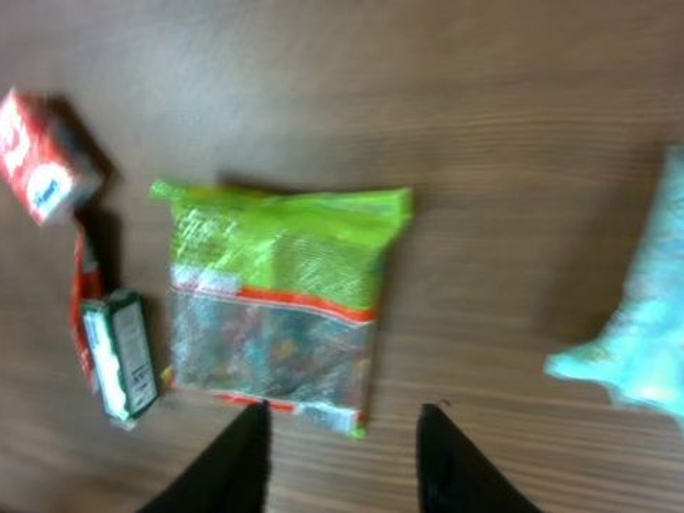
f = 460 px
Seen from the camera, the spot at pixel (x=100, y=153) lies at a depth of 31.6 centimetres.
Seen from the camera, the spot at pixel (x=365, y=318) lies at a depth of 26.2 centimetres.
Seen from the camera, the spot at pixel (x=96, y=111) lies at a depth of 30.7 centimetres.
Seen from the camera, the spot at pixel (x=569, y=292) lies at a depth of 23.9 centimetres.
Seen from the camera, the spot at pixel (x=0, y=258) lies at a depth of 38.6 centimetres.
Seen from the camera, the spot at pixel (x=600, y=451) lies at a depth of 25.9 centimetres.
